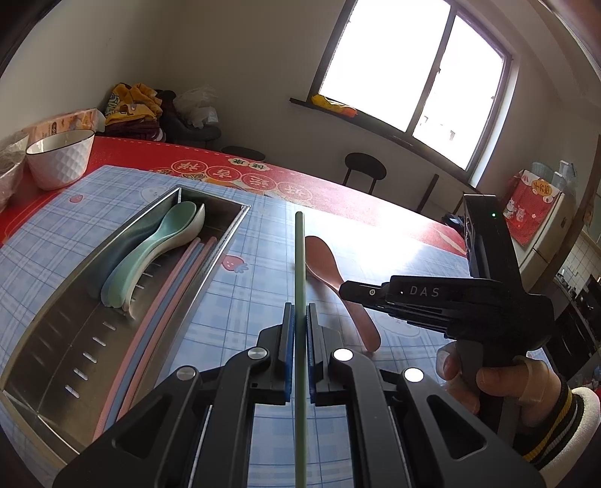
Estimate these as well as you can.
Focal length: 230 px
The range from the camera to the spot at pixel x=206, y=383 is 6.8cm.
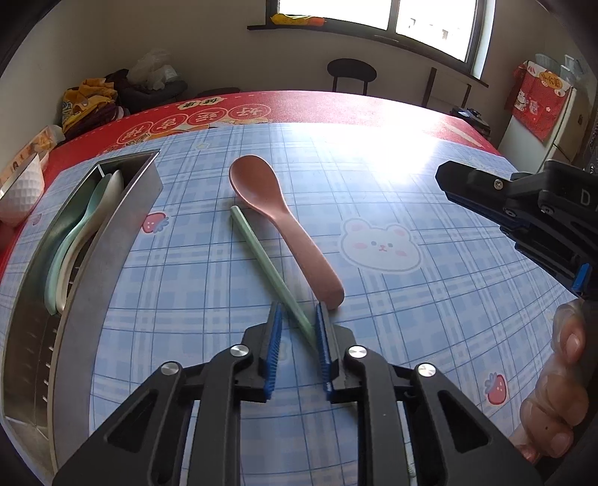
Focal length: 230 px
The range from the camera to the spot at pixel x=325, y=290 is 12.8cm.
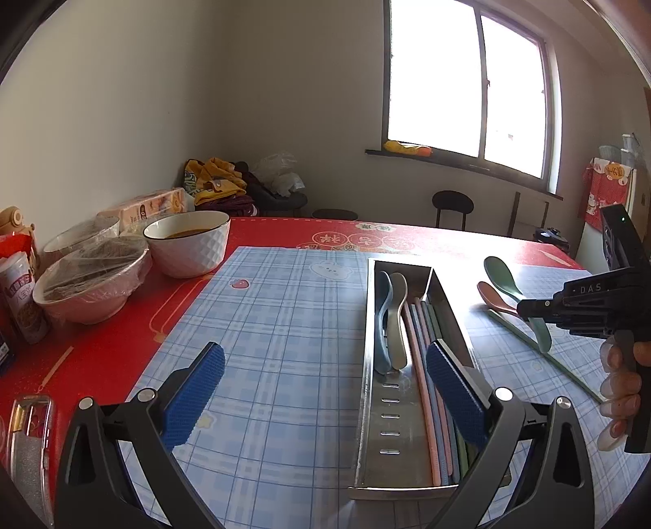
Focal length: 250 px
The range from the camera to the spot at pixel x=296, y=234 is 52.1cm.
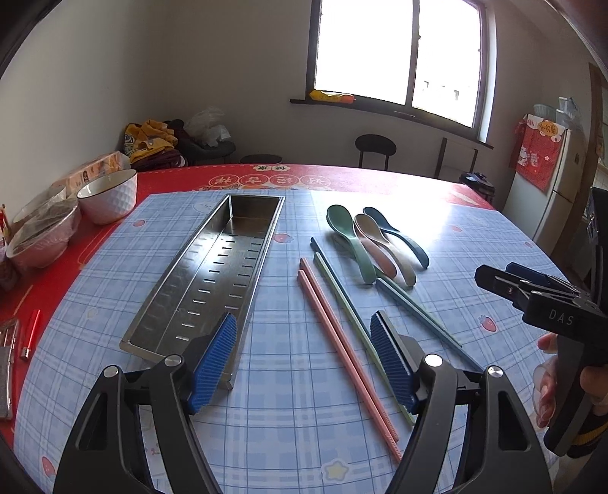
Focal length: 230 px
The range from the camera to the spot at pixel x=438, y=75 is 108.7cm.
